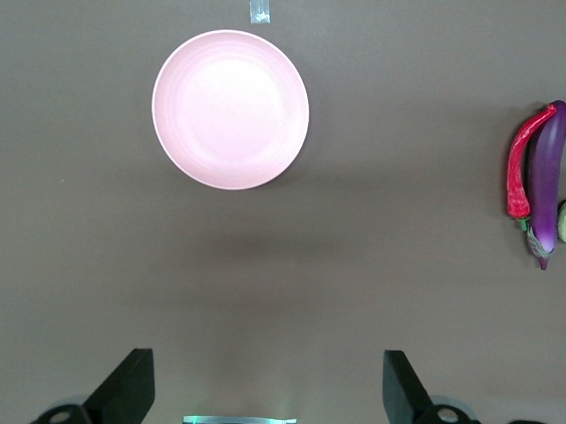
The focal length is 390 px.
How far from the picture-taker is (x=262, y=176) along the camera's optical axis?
527 millimetres

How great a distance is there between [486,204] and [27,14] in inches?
26.12

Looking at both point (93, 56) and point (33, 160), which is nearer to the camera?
point (93, 56)

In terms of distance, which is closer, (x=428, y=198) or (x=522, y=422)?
(x=522, y=422)

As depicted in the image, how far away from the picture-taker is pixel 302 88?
491mm

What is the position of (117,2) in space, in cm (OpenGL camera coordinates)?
(-20.3, 25.9, -48.1)

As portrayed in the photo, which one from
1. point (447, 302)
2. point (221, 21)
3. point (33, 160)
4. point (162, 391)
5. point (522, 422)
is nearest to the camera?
point (522, 422)

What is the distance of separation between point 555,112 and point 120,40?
570mm

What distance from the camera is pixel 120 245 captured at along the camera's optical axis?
1.886 ft

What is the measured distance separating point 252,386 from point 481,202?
0.47 meters

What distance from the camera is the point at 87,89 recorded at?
1.676ft

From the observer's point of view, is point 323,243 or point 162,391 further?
point 162,391

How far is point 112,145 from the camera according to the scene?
533 mm

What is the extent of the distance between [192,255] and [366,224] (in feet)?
0.86

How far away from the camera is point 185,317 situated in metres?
0.61

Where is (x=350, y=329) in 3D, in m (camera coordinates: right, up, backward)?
(0.109, -0.189, -0.623)

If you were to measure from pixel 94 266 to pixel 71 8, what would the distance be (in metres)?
0.35

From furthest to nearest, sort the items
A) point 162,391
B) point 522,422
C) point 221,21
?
1. point 162,391
2. point 221,21
3. point 522,422

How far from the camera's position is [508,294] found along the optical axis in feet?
2.00

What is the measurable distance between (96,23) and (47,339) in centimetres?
47.7

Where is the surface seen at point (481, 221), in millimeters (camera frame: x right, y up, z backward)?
(297, -14, -572)

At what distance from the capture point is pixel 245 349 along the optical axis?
63.1 centimetres

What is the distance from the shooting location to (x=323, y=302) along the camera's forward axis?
0.61m
